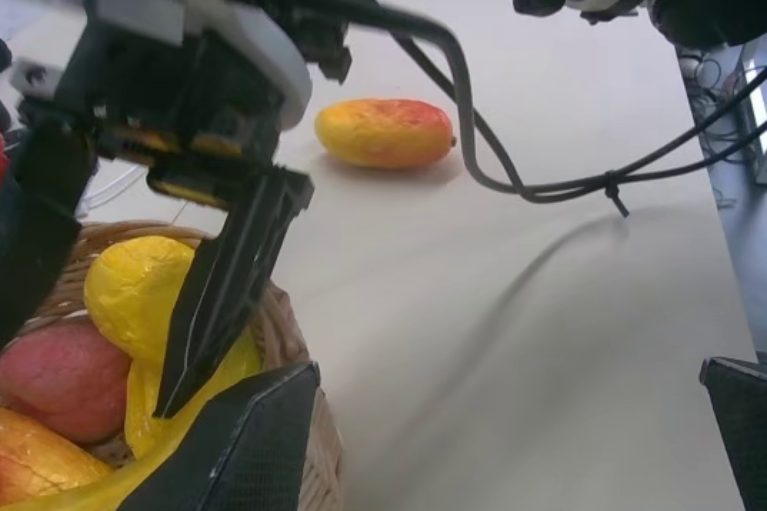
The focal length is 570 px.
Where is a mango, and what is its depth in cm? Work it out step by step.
Position in the image: (379, 134)
Edge pixels: (384, 100), (384, 169)
Size in the image = 169 - 100 = 69 px
Physical size: about 4.9 cm
Distance = focal length * physical size / size in the image = 570 * 4.9 / 69 = 40.5 cm
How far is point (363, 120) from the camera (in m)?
0.411
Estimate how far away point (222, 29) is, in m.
0.135
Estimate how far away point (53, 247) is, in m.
0.161
